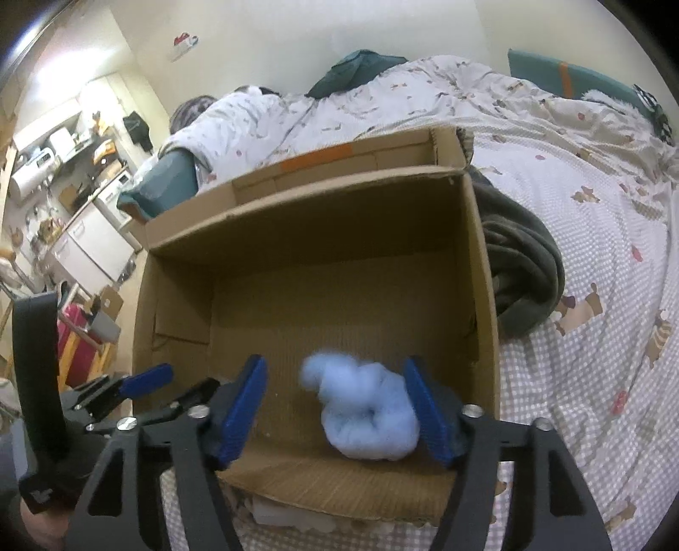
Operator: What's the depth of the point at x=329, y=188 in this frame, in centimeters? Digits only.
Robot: 14.5
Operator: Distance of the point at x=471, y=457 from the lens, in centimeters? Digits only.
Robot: 5.4
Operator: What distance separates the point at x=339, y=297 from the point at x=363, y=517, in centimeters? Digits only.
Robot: 18.0
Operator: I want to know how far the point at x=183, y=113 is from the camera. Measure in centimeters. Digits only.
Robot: 73.0
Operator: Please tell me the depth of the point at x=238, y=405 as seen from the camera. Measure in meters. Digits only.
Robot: 0.081
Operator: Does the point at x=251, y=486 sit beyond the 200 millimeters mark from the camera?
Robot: No
